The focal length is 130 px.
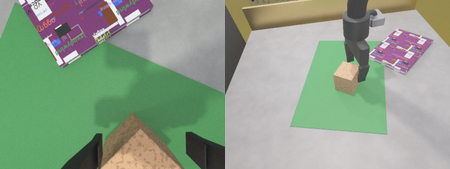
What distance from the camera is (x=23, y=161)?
0.213 metres

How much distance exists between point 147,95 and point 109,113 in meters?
0.065

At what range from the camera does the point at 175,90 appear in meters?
0.198

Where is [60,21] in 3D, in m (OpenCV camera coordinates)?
(-0.078, -0.094, 0.191)

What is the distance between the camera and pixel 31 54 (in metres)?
0.208

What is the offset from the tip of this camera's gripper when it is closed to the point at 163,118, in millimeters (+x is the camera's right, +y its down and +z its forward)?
(45, -11, 60)

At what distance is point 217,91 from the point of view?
19.5 centimetres

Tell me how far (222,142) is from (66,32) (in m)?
0.290

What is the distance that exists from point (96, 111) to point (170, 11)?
0.194 meters

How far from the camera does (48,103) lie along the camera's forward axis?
20.9 centimetres

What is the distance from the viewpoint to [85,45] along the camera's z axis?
0.624ft

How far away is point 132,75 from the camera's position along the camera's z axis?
0.658ft

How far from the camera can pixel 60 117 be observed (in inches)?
8.19

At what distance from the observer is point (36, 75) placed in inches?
8.21

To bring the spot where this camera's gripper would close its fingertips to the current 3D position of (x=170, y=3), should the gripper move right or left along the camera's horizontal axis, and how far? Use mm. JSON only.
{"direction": "right", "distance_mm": 55}

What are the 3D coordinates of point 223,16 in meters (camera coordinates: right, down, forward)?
(0.169, -0.104, 0.194)

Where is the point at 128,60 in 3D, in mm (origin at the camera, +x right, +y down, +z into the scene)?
(26, -37, 201)

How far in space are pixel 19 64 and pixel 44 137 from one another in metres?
0.126

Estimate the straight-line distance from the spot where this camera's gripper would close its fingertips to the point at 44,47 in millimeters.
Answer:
202

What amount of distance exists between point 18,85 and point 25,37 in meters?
0.079

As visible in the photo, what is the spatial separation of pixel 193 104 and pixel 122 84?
11.4cm
